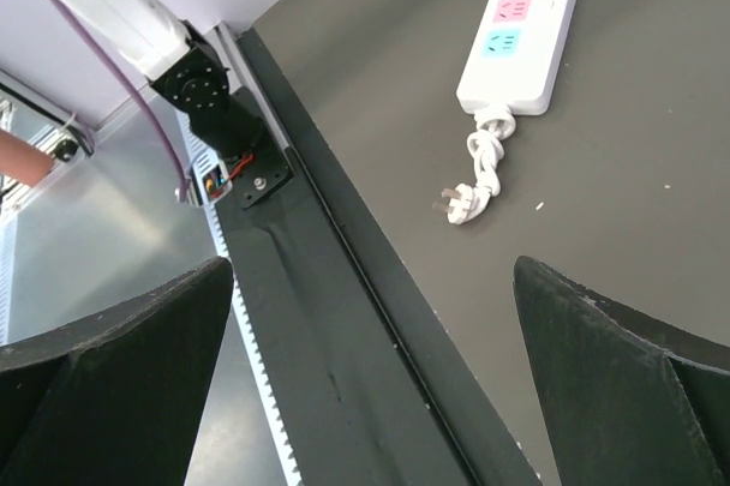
[request] How far is the white power strip near (510, 71) from the end of the gripper fingers (millimetres)?
[reply] 317 mm
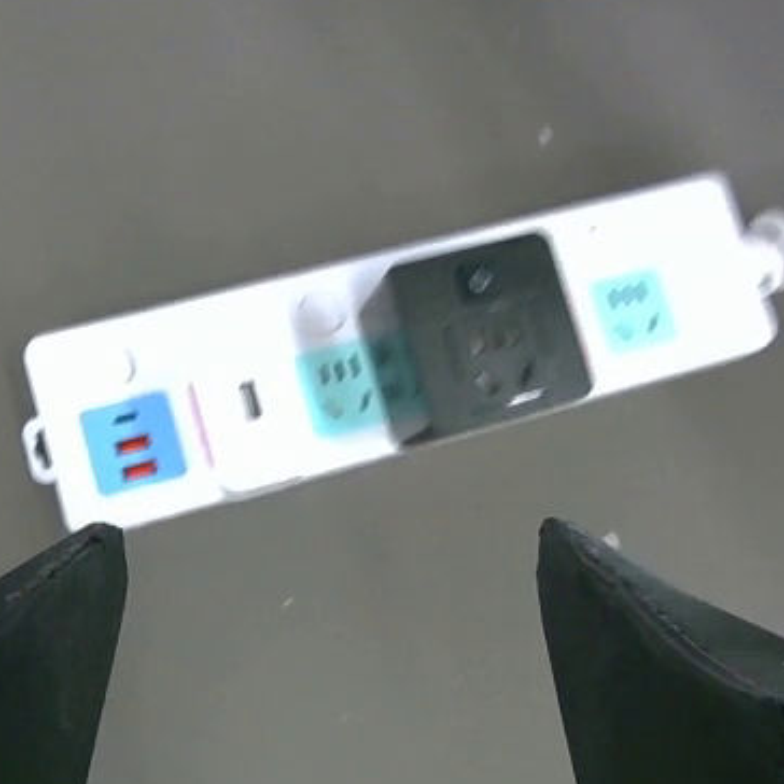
[request] How far is the black adapter cube from the end of the gripper fingers (millimetres)?
[reply] 148 mm
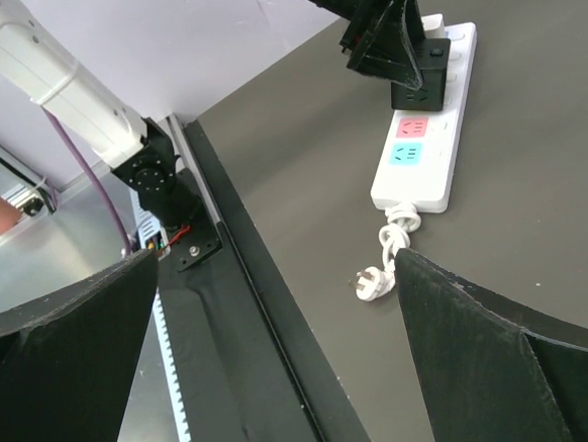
[request] How far is the plug from the end of the gripper fingers (millimetres)?
[reply] 259 mm
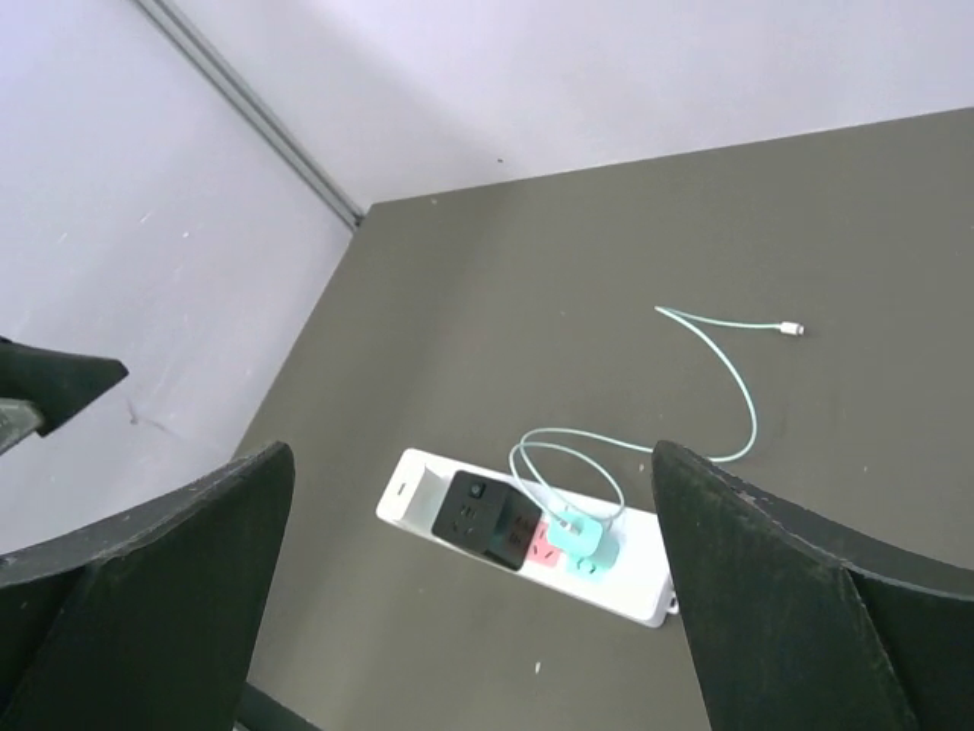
[request] How far is the power strip from the end of the gripper fingers (millimetres)?
[reply] 345 mm
